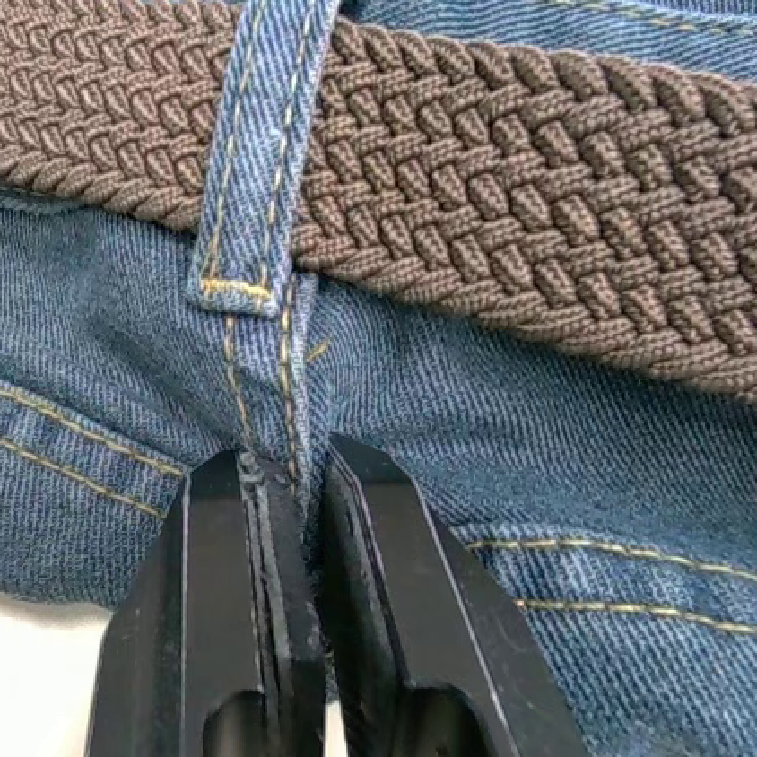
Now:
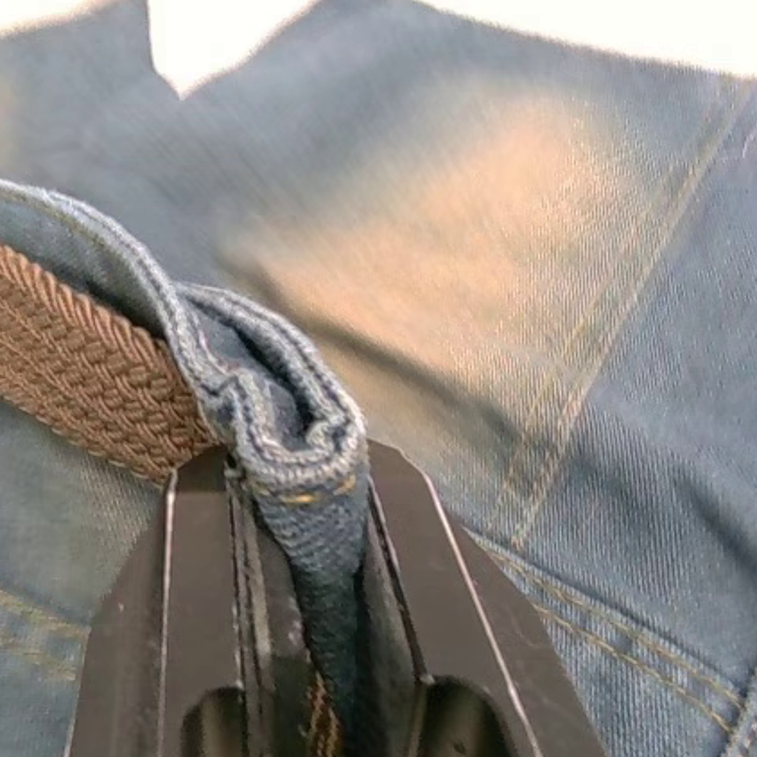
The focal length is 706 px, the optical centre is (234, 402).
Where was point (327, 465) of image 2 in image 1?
moved
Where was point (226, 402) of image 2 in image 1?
moved
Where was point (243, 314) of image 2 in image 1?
moved
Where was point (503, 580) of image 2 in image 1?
on the gripper
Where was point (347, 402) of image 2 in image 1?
moved
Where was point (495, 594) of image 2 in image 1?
on the gripper
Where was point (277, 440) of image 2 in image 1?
moved
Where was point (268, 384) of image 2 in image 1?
moved
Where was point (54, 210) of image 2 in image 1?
out of view
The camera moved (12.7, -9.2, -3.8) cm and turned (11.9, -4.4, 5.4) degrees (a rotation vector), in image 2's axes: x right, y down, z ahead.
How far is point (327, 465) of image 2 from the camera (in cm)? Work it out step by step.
Same point in image 1: it moved, so can't triangulate
Estimated depth ≈ 6.6 cm
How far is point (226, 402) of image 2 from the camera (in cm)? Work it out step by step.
Same point in image 1: it moved, so can't triangulate
Estimated depth ≈ 7.6 cm
